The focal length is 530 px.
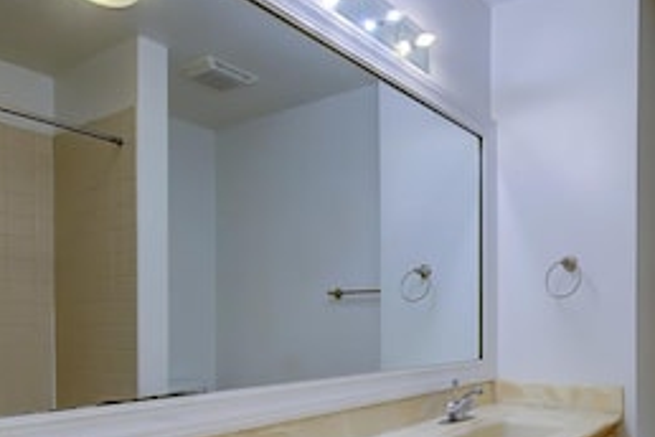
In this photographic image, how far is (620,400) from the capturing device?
1585mm

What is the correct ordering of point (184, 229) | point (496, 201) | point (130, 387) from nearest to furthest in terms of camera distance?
point (130, 387) → point (184, 229) → point (496, 201)

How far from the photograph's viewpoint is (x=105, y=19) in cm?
133

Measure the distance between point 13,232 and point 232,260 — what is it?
0.43 metres

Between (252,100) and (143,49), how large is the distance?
26 centimetres

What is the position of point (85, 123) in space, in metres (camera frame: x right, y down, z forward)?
(-0.42, -0.16, 1.29)

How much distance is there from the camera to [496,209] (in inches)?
83.3

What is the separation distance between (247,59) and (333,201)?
1.44ft

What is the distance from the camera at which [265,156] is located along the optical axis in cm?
161

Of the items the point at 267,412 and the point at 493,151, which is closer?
the point at 267,412

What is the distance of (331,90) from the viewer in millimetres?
1719

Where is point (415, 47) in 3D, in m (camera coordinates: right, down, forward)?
(0.33, -0.55, 1.89)

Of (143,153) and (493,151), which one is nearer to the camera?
(143,153)

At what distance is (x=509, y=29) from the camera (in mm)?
2221

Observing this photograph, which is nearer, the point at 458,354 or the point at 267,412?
the point at 267,412

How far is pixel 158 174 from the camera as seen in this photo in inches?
55.1

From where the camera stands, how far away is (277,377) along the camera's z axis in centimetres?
140

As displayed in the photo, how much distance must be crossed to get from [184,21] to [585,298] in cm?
142

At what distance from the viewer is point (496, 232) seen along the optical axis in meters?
2.11

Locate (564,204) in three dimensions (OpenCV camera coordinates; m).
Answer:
(0.90, -0.07, 1.89)

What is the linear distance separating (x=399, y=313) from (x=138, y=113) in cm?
90

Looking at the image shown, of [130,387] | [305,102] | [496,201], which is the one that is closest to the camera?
[130,387]

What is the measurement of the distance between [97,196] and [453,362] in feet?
3.85
